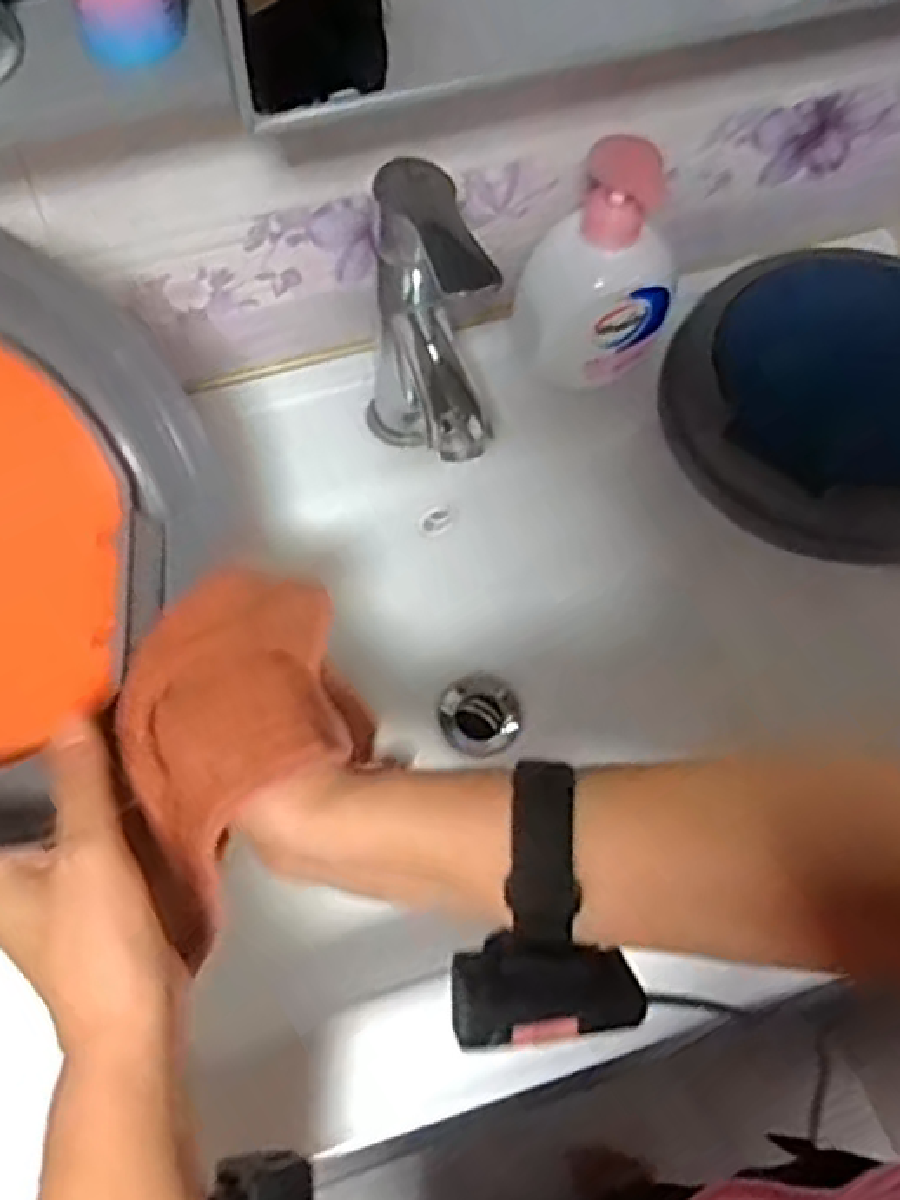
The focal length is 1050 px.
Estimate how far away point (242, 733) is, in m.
0.397
